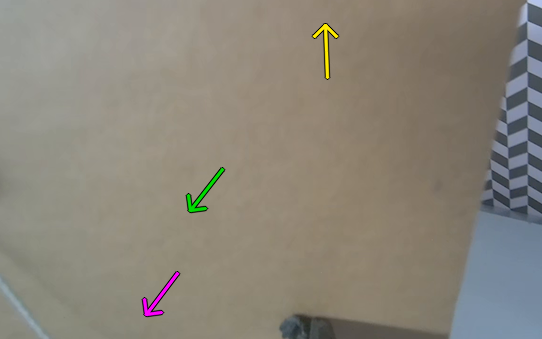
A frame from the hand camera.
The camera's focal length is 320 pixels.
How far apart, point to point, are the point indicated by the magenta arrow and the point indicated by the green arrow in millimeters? Approximately 46mm.
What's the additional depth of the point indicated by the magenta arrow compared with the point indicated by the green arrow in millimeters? Approximately 24mm.
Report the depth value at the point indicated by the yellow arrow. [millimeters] Approximately 56mm.
